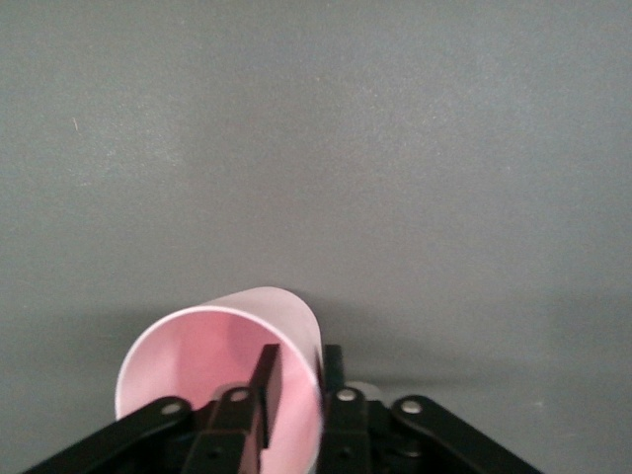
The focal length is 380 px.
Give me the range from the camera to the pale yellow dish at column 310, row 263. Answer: This image doesn't seem to have a pale yellow dish in it.
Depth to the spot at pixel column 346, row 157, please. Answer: 21.6cm.
